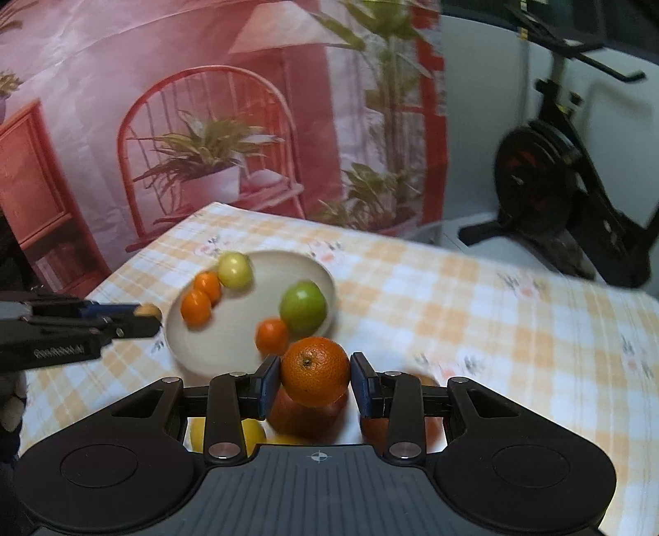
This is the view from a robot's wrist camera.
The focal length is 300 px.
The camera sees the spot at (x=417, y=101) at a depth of 72.5 cm.
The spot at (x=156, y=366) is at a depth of 30.8 cm.
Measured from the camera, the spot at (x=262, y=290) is 37.6 cm away.
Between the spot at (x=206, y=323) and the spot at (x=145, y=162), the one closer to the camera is the spot at (x=206, y=323).
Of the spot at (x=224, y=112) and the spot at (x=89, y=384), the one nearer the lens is the spot at (x=89, y=384).
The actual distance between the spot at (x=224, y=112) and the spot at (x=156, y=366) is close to 54.4 cm.
